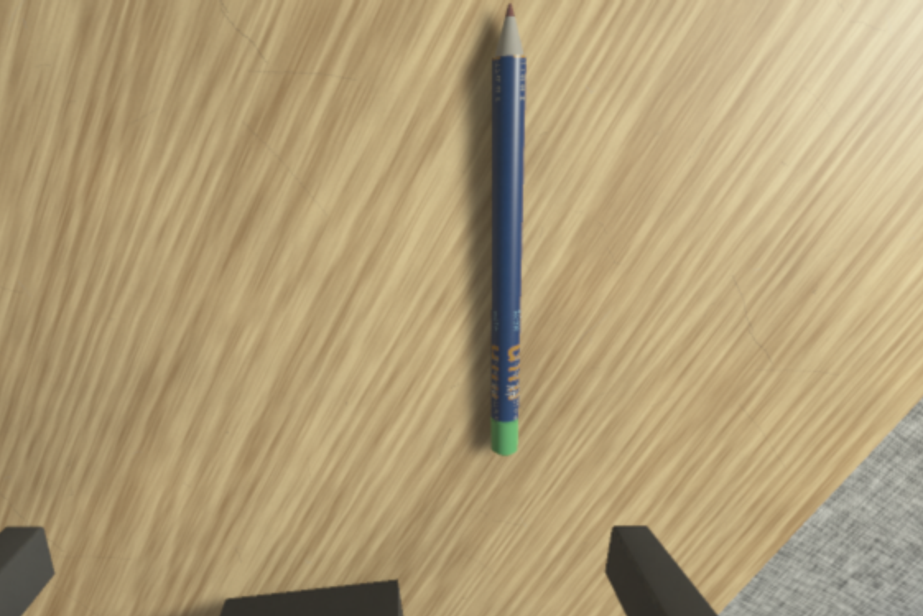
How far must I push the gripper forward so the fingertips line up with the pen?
Depth-wise, along the approach, the pen lies in front of the fingers by 0.117 m.
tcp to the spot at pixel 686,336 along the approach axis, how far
The approach-axis offset between the TCP and the spot at pixel 686,336 is 0.129 m.
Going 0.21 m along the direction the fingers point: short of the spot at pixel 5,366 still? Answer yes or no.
No.
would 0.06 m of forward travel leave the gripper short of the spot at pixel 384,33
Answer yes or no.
Yes.
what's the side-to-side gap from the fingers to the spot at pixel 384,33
I need to move sideways to line up with the spot at pixel 384,33, and the move is 0.007 m right.
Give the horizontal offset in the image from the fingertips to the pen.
The sideways correction needed to align the end effector with the pen is 0.045 m right.
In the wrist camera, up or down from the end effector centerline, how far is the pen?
In the wrist camera image, the vertical offset of the pen from the gripper's pointing line is 0.034 m up.
